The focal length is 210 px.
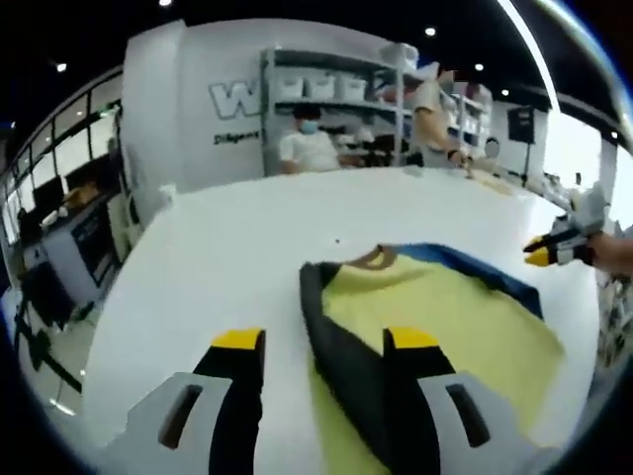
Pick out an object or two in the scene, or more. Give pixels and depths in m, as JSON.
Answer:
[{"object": "shelves", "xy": [332, 103], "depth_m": 1.809}]

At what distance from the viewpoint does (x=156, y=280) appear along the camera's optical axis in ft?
0.97

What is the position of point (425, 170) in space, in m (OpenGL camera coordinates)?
(0.648, 0.428, -1.148)

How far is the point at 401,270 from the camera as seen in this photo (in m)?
0.31

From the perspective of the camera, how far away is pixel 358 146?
7.386 feet

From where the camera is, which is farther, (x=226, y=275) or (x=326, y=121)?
(x=326, y=121)

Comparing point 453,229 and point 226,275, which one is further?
point 453,229

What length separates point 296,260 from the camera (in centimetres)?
36.2

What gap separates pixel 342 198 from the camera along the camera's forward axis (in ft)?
2.10

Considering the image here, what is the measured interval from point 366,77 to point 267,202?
9.590ft

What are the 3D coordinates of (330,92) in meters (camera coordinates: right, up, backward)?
(0.095, 1.517, -1.791)

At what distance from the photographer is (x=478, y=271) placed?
11.33 inches

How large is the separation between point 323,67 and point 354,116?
2.718 feet

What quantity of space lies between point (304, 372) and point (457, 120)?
12.474 ft

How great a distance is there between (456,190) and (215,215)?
38.19 inches

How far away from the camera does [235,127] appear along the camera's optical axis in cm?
207.1

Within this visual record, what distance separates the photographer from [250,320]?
0.813ft

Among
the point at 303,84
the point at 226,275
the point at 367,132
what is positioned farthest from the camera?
the point at 367,132
